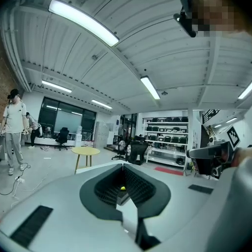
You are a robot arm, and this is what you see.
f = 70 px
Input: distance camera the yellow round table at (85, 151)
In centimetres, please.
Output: Somewhere near 132 cm.
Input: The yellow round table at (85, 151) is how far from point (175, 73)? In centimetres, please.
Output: 297 cm
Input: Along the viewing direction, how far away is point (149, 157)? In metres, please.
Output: I'd estimate 3.31 m.
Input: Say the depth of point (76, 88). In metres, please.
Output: Approximately 2.85 m.
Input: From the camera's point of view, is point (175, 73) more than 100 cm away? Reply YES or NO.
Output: YES
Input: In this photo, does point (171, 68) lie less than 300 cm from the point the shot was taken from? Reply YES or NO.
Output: YES
